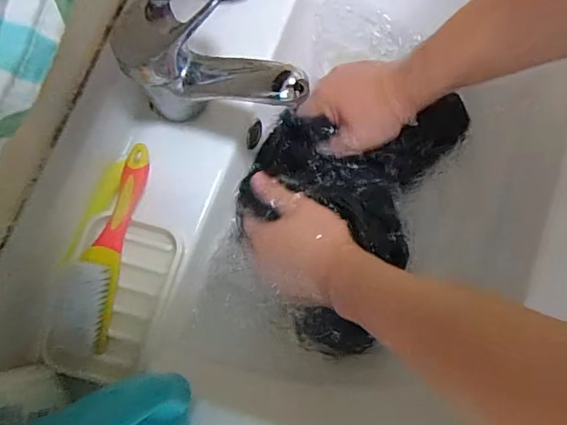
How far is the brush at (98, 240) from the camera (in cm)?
39.0
